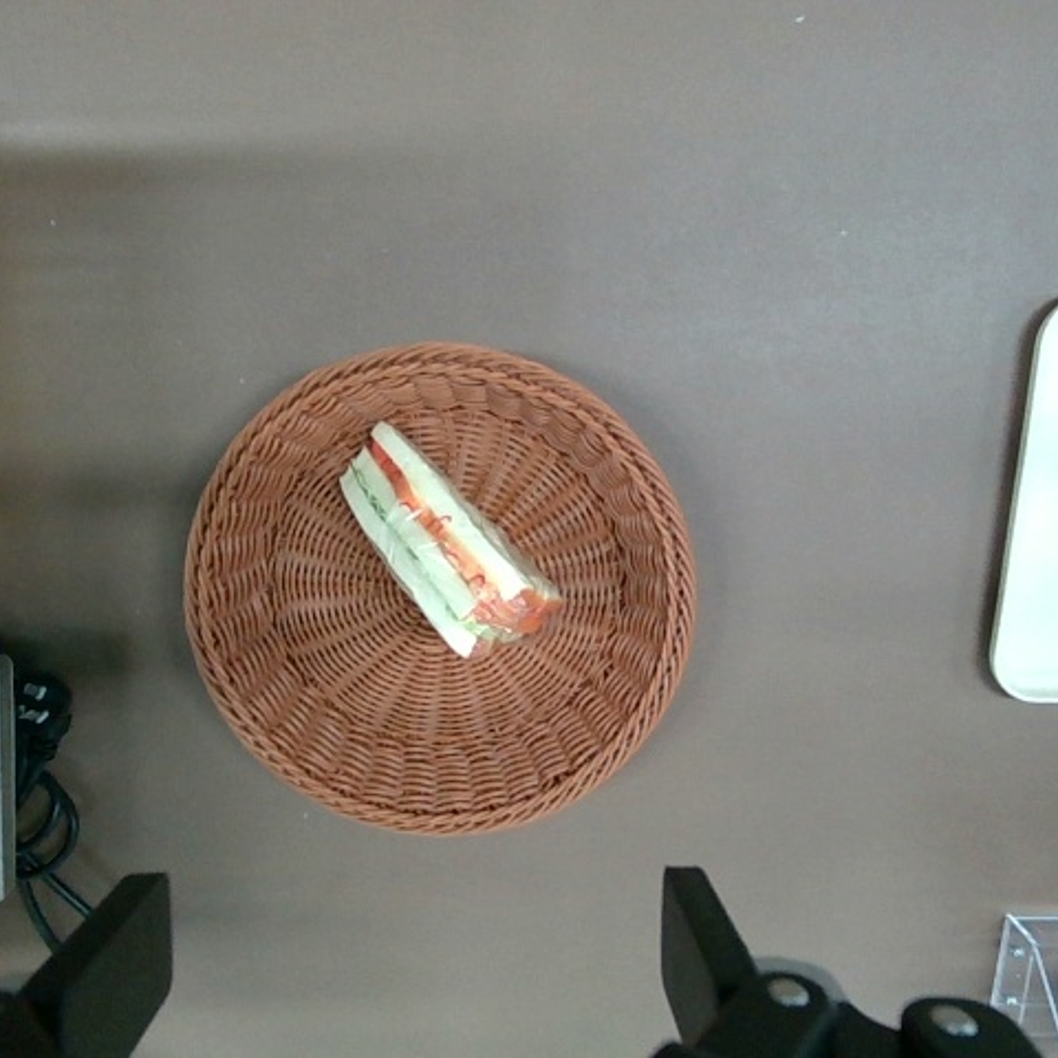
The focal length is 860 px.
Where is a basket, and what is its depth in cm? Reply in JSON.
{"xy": [289, 660], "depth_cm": 53.7}
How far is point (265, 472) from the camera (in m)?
0.49
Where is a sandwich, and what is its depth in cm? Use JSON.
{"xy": [446, 538], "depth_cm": 43.3}
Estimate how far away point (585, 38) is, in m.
0.48
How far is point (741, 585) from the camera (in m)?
0.55
